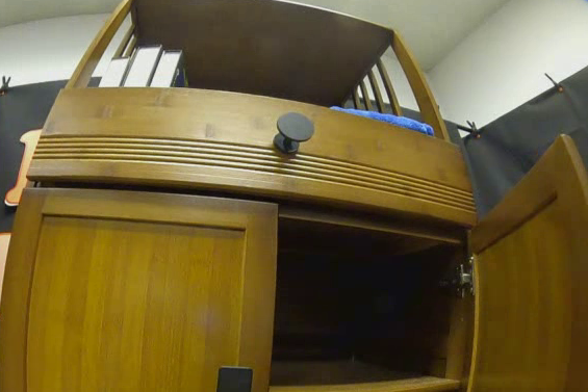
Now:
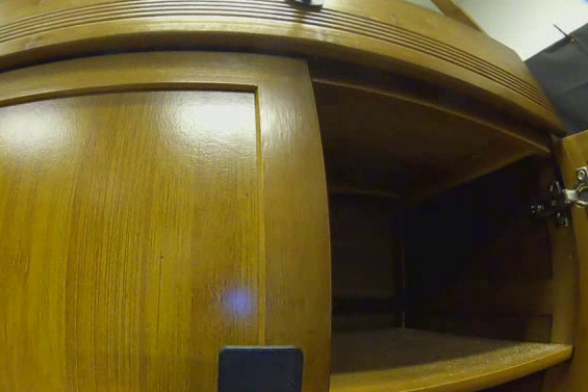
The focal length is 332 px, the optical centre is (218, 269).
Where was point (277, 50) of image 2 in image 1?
[259, 197]
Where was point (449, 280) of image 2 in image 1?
[384, 324]
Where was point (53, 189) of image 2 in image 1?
[134, 282]
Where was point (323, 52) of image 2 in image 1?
[288, 198]
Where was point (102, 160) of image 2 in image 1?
[161, 269]
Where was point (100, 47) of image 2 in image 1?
[154, 186]
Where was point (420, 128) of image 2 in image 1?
[354, 231]
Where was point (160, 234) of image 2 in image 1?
[191, 310]
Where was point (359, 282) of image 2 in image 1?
[319, 320]
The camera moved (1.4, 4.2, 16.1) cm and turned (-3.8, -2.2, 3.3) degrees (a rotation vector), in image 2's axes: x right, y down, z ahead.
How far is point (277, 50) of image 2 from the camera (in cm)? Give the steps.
In image 1: (259, 197)
Lens distortion: too large to triangulate
Estimated depth ≈ 15.6 cm
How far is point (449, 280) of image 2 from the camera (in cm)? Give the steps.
In image 1: (384, 324)
Lens distortion: too large to triangulate
Estimated depth ≈ 36.8 cm
